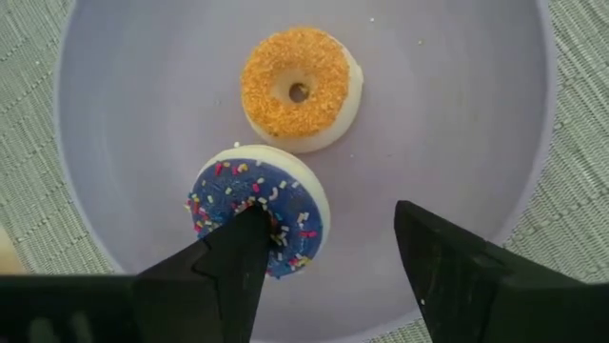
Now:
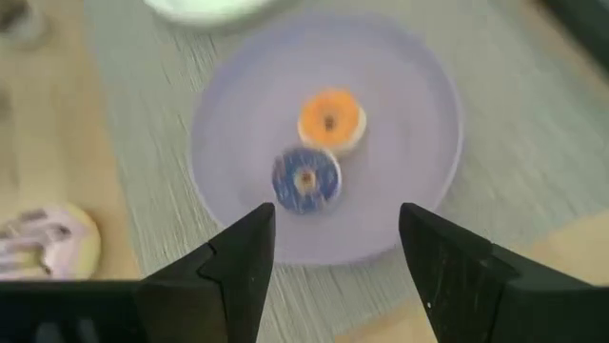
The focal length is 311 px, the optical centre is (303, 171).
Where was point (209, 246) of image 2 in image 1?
on the gripper
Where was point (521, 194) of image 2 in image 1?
out of view
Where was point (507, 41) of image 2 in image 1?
out of view
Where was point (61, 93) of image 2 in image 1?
out of view
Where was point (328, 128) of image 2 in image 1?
[295, 102]
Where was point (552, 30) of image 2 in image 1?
out of view
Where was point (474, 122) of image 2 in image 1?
[555, 52]
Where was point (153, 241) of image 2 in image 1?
hidden
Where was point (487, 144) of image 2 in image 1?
[579, 92]
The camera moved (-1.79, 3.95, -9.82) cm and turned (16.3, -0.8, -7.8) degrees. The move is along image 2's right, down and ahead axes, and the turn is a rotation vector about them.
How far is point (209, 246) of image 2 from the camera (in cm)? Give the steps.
Match in image 1: it moves with the camera, so can't triangulate
Depth ≈ 7.3 cm
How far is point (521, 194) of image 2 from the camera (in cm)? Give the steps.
Match in image 1: out of view, so can't triangulate
Depth ≈ 21.0 cm
